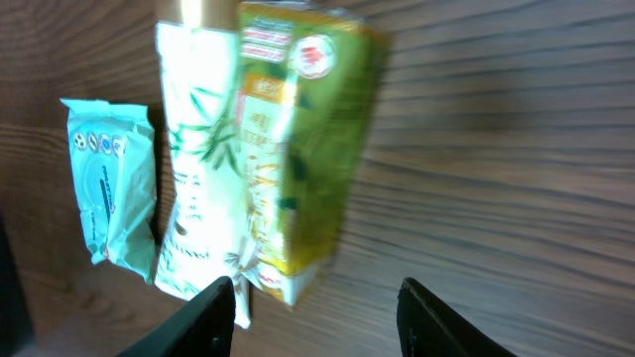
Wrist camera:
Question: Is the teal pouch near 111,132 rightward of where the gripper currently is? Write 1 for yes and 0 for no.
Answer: 0

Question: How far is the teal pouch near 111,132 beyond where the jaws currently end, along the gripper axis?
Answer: Still 128mm.

